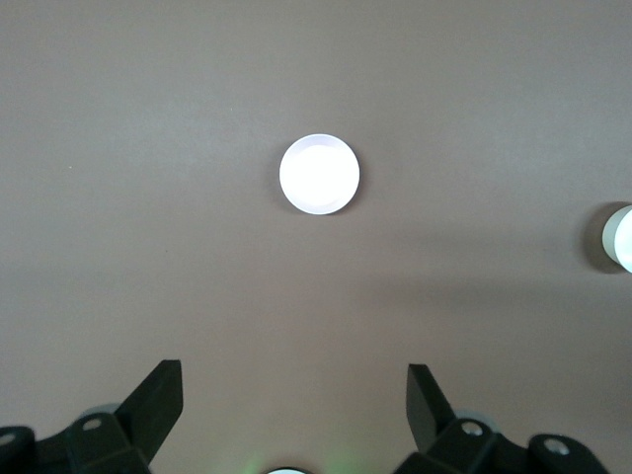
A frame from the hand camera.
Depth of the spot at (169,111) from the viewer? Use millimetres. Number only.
606
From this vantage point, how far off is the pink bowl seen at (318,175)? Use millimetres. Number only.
610
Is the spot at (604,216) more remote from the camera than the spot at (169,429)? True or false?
True
